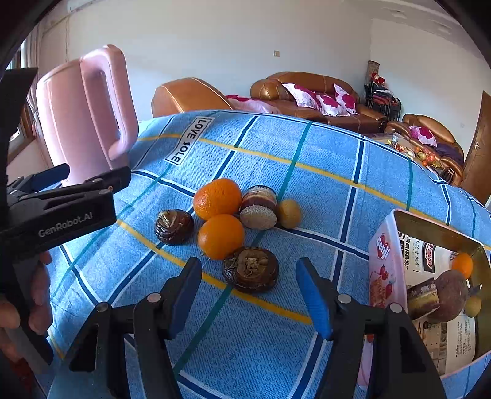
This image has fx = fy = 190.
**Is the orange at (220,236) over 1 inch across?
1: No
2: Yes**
2

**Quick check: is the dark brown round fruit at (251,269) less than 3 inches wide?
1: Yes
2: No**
1

